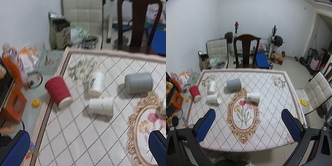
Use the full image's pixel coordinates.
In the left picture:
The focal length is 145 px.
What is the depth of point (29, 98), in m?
0.581
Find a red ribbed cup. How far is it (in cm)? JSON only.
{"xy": [58, 92], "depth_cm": 51.1}
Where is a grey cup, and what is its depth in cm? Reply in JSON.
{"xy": [138, 83], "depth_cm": 51.7}
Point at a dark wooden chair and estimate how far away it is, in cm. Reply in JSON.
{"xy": [139, 21], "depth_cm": 110.8}
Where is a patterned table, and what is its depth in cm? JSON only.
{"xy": [111, 164], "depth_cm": 40.9}
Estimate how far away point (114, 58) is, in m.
0.706
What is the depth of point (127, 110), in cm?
52.7
